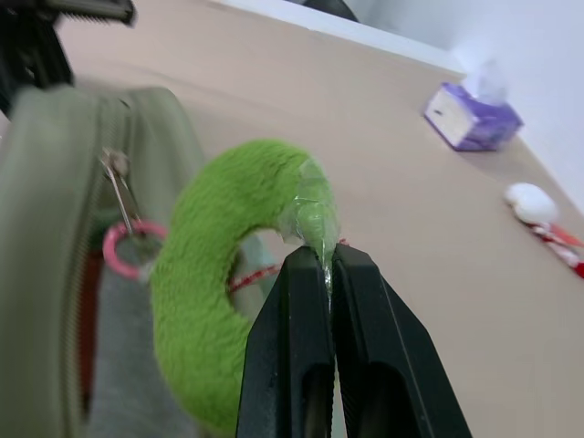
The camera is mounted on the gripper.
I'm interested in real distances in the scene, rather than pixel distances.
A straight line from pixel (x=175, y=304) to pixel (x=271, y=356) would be 4 centimetres long.
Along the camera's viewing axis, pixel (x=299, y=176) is 10 centimetres out.
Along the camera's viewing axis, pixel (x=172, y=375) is 9 centimetres out.
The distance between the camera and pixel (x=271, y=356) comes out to 6 centimetres.
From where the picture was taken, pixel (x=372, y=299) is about 7 centimetres away.
